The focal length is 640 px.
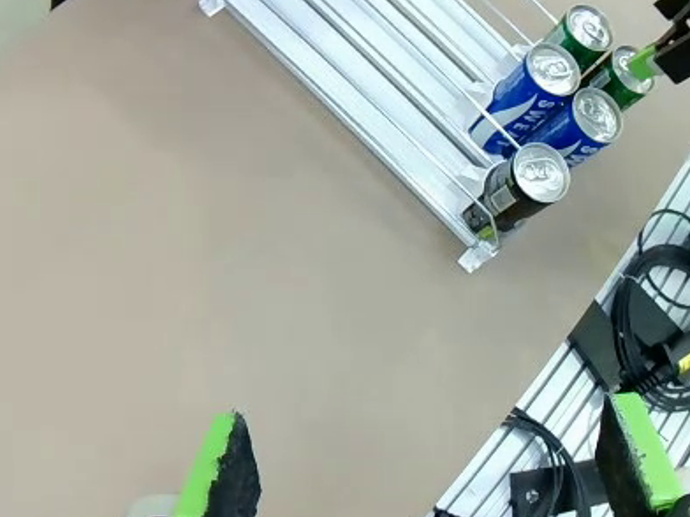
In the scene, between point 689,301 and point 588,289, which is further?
point 689,301

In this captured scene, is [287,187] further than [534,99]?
Yes

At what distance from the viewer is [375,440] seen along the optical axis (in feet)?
1.76

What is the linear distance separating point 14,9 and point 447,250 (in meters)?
1.48

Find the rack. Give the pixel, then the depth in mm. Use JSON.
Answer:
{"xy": [345, 6], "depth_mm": 630}

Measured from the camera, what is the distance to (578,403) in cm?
74.8

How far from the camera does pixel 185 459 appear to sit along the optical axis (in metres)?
0.50

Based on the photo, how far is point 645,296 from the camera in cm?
78.8

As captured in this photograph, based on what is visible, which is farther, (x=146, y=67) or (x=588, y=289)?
(x=588, y=289)

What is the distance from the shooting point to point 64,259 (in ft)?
1.69

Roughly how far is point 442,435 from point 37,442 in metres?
0.35

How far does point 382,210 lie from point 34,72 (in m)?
0.36

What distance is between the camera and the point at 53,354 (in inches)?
19.48

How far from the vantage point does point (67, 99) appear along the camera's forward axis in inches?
21.53

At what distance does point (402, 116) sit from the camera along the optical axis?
0.61 meters

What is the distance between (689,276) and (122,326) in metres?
0.75

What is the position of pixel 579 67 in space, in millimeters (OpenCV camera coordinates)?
(214, -175, 539)

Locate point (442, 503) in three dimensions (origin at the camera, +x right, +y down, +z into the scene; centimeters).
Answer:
(10.7, 27.7, 67.7)
